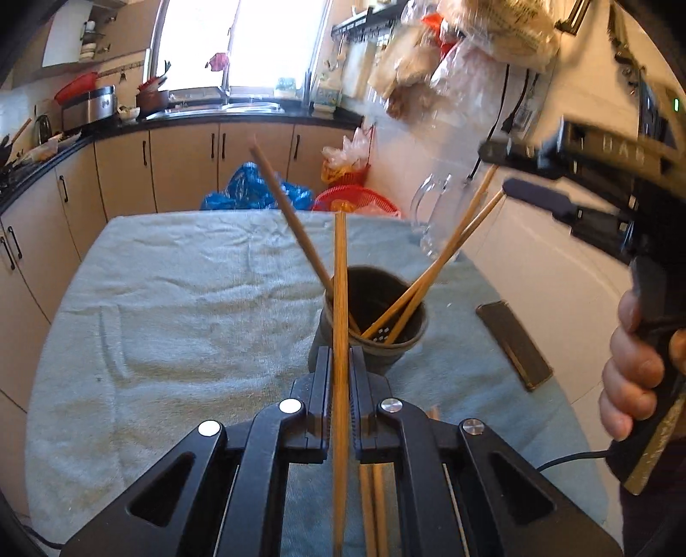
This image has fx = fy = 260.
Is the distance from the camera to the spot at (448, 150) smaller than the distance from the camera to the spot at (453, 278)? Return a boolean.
false
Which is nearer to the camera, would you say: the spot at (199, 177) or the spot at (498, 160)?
spot at (498, 160)
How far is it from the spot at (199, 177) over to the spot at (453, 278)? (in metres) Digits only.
1.252
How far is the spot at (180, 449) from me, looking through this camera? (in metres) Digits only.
0.053
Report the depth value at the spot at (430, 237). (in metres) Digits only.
0.459
